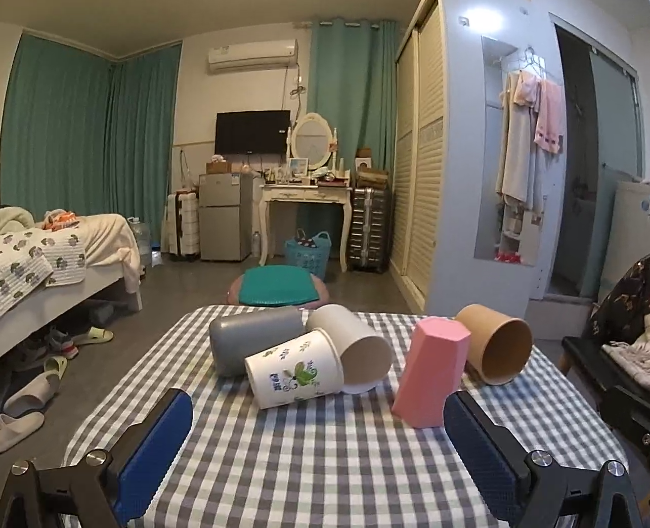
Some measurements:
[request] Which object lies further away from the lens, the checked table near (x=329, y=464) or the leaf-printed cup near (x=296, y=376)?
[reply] leaf-printed cup
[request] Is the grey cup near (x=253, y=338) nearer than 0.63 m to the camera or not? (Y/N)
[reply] Y
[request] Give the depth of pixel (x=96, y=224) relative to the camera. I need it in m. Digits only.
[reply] 1.28
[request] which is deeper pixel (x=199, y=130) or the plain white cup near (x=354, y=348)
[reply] pixel (x=199, y=130)
